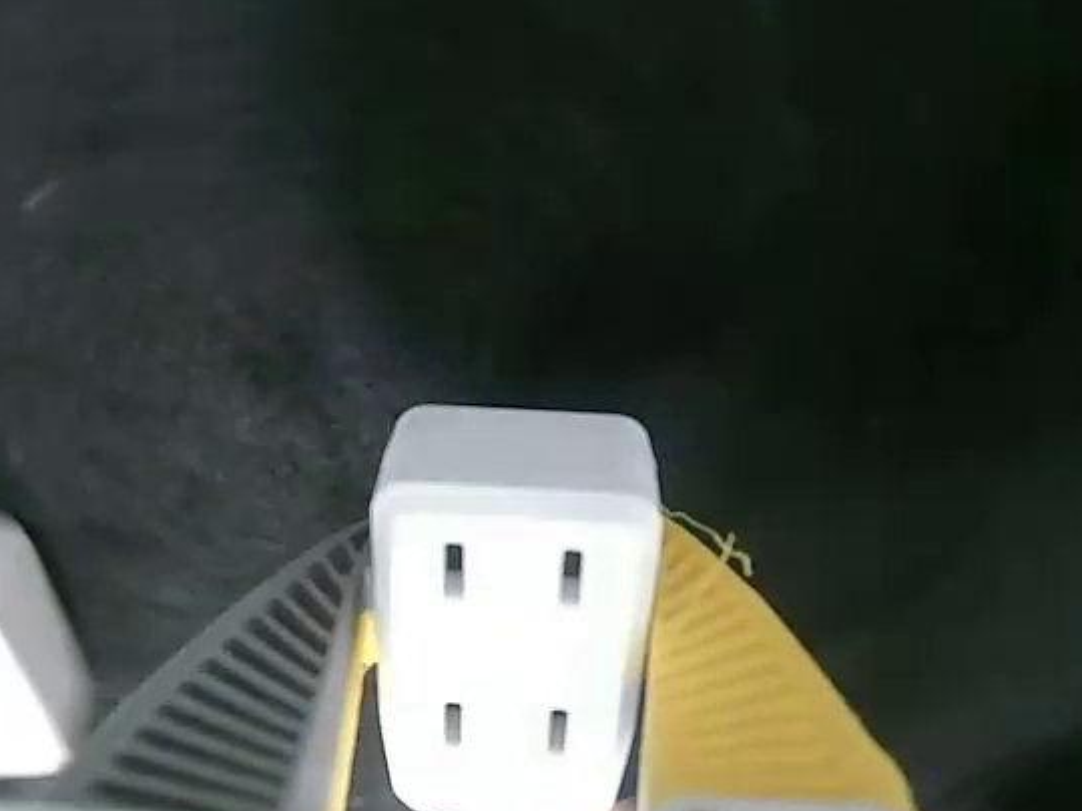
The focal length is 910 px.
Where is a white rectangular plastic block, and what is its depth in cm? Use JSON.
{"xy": [516, 518], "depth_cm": 10.4}
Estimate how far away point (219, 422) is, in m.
0.136
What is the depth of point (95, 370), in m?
0.128
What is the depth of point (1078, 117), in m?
0.113
